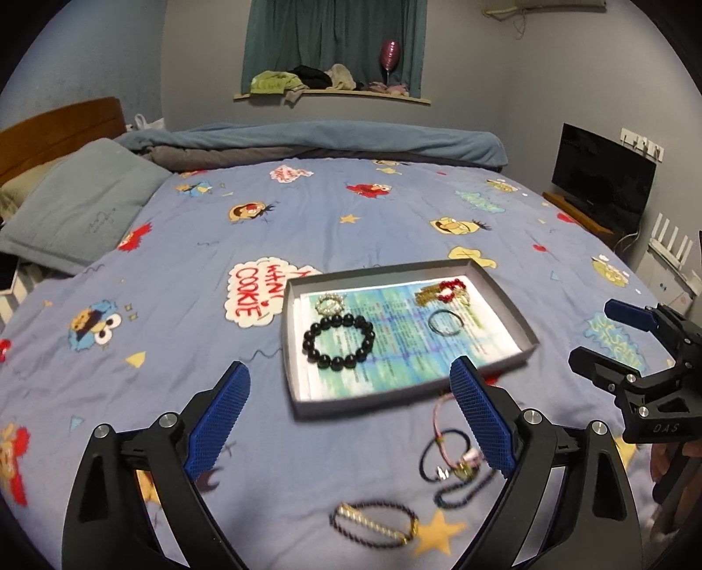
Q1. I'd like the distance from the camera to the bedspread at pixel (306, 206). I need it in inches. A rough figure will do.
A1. Approx. 25 inches.

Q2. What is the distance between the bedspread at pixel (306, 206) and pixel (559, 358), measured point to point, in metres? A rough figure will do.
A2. Approx. 0.61 metres.

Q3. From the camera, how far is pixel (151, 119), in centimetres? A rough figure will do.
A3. Approx. 130 centimetres.

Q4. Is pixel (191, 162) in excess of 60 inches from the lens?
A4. No.

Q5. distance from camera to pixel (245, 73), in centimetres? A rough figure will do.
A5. Approx. 148 centimetres.

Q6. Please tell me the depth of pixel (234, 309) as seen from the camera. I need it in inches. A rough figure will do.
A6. Approx. 14 inches.

